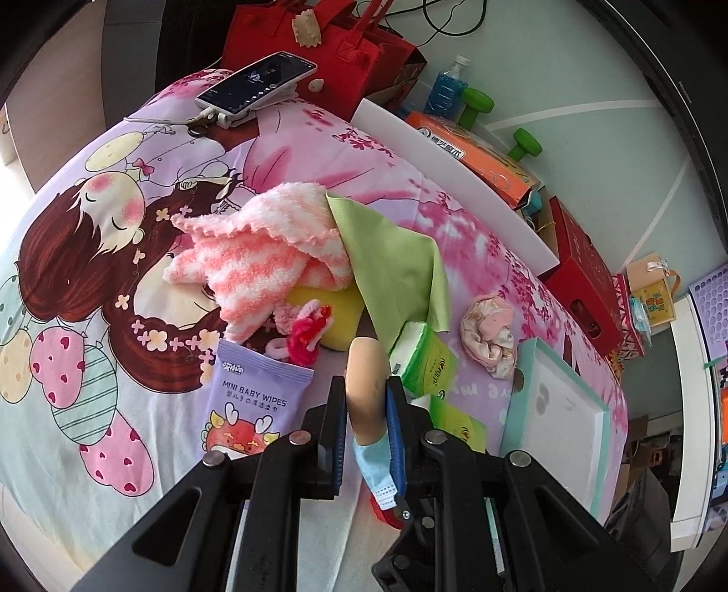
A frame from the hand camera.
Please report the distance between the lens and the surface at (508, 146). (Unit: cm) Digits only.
52.2
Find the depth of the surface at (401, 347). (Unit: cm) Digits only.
19.5
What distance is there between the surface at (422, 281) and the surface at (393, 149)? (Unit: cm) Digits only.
26.9
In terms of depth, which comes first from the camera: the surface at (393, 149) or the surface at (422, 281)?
surface at (422, 281)
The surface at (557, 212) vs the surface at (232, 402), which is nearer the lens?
surface at (232, 402)
